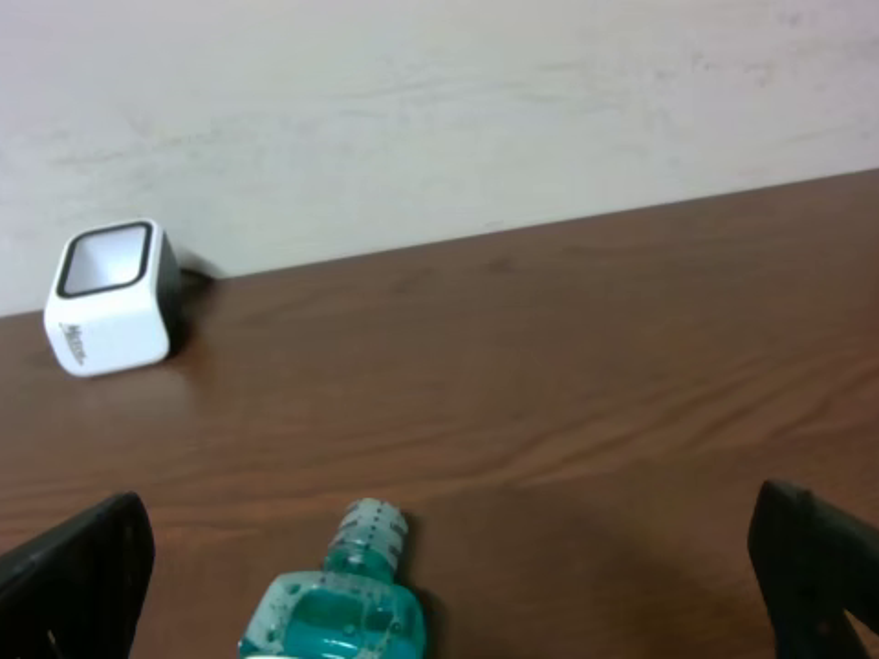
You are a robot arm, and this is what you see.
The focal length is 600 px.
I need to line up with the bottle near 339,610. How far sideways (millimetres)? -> The lateral move that lines the hand up with the bottle near 339,610 is 39mm to the left.
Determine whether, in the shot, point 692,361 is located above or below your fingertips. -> Point 692,361 appears above the fingertips in the shot.
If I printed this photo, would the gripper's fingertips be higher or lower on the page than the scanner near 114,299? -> In the photo, the gripper's fingertips appear lower than the scanner near 114,299.
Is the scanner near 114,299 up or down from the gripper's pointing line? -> For pointing at the scanner near 114,299, the required vertical shift in the gripper's frame is down.
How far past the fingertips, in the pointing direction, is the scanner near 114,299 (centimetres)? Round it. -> In the gripper's forward direction, the gap from the tips to the scanner near 114,299 measures 34cm.
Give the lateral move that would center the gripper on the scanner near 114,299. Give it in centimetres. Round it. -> The sideways correction needed to align the end effector with the scanner near 114,299 is 25cm to the left.
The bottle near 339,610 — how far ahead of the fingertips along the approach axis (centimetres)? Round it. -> Along where the gripper points, the separation between its tips and the bottle near 339,610 is 9cm.
